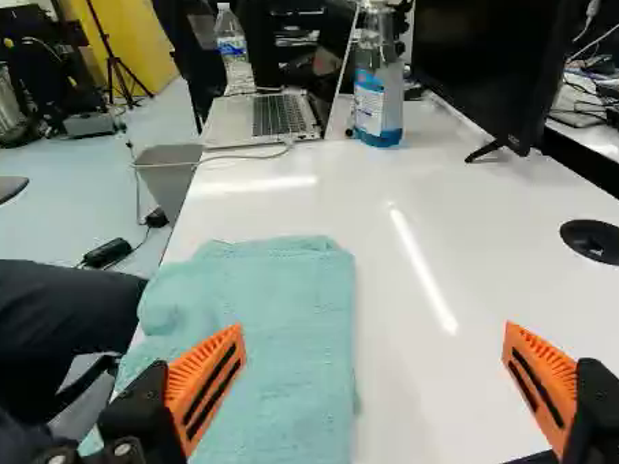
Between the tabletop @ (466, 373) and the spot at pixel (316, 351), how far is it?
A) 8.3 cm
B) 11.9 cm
B
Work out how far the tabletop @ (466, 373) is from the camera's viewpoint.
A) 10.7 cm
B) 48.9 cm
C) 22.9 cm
C
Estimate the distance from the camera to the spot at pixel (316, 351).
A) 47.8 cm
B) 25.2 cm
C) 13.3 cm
B
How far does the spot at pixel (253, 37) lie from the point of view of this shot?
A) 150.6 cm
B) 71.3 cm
B
